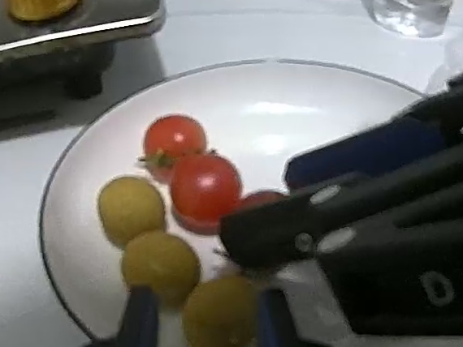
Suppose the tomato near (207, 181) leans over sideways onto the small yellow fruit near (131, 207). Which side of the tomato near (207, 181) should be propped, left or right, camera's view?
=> Left.
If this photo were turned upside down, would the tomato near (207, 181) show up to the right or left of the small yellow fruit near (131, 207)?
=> Left.
